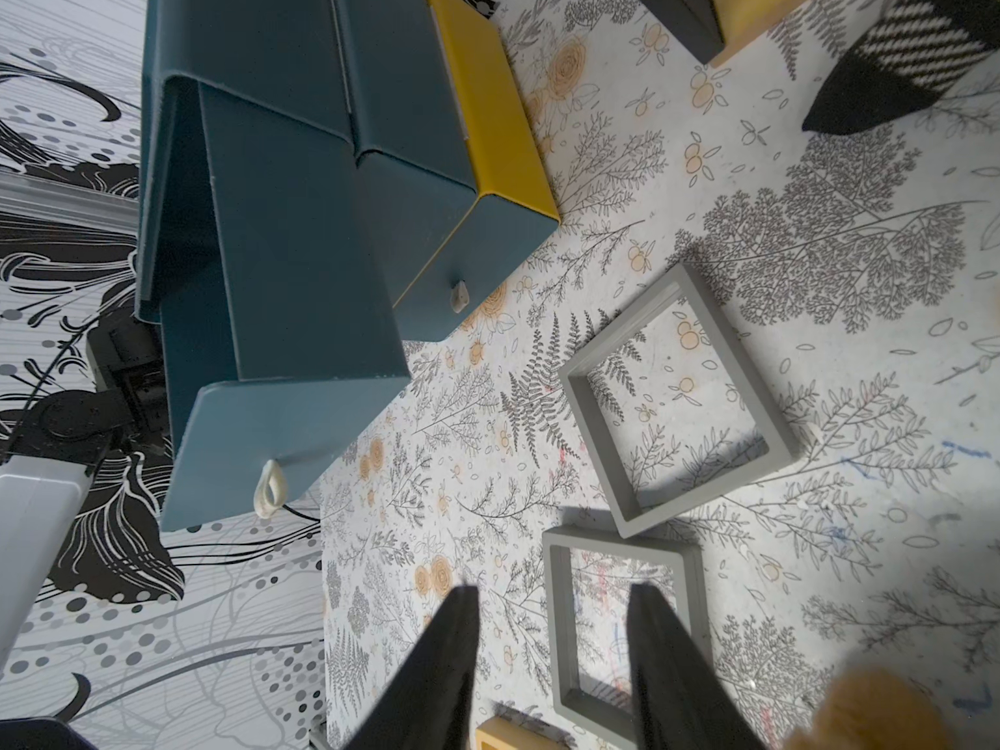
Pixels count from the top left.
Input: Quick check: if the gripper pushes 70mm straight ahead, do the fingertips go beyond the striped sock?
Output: No
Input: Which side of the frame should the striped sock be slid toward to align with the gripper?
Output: Left
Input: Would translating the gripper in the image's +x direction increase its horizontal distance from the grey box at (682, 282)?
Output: No
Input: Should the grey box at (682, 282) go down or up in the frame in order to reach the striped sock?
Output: Up
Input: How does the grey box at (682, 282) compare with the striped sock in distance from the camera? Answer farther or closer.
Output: Farther
